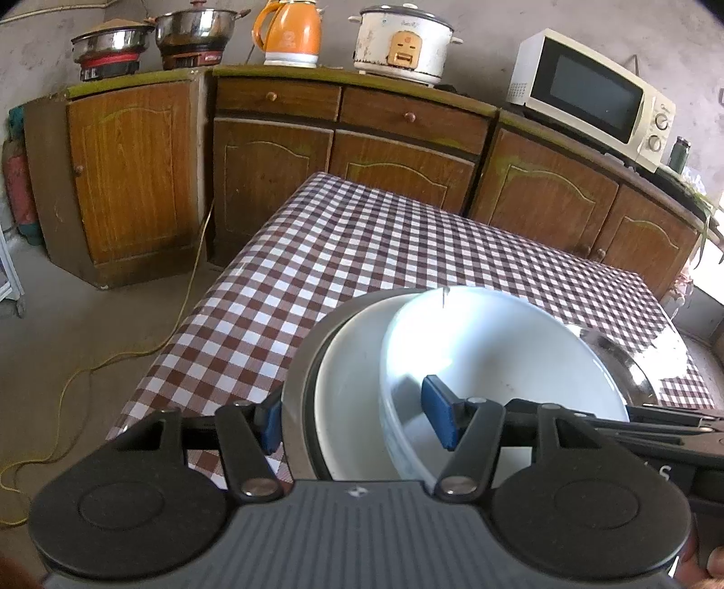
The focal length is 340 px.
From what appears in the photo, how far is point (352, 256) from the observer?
47.7cm

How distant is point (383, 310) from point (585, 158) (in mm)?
836

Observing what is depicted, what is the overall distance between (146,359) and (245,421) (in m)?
0.88

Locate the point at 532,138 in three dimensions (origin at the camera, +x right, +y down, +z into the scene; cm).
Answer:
(41.6, -40.8, 66.3)

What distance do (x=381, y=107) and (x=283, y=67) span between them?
27.8 centimetres

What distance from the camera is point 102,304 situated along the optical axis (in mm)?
868

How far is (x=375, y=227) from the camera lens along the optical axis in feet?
1.83

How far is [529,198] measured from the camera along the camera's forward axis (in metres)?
0.76

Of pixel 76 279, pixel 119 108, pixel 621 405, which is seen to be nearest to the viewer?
pixel 621 405

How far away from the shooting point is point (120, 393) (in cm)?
67.6

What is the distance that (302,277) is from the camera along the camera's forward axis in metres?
0.41

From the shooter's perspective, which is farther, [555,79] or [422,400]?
[555,79]

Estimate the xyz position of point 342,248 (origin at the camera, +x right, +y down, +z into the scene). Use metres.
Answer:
(-0.027, -0.086, 0.489)

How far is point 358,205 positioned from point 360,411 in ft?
1.80

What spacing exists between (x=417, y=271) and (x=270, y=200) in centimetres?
61.7

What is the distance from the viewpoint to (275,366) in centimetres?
30.7

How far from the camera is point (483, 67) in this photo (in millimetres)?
931

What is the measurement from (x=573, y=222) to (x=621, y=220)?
157mm

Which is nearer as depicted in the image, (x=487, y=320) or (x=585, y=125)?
(x=487, y=320)

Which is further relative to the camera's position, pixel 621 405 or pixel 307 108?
pixel 307 108

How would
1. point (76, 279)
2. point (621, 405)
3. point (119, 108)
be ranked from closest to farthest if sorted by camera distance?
point (621, 405), point (119, 108), point (76, 279)

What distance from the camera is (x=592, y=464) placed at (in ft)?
0.19

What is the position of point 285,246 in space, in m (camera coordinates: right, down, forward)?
(-0.103, -0.084, 0.450)
